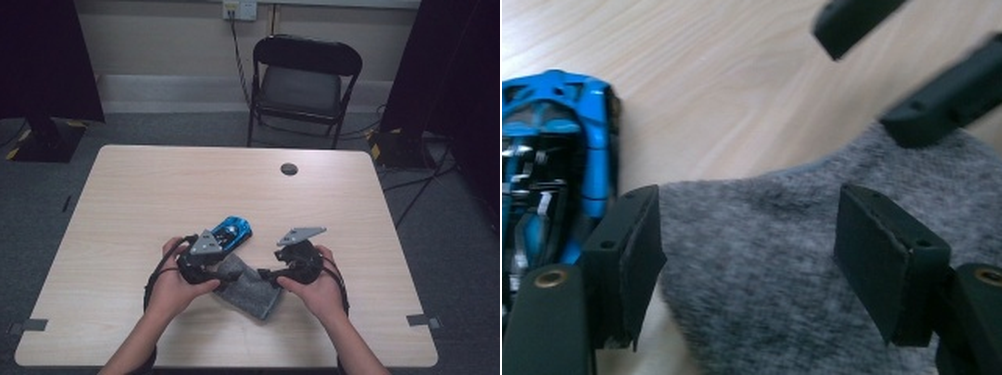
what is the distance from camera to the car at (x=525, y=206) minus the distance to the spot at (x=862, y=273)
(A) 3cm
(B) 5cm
(A) 3cm

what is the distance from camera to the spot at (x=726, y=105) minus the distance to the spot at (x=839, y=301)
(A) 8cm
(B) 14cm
(A) 8cm

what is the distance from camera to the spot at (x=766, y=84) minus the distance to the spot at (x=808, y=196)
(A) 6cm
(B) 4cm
(A) 6cm

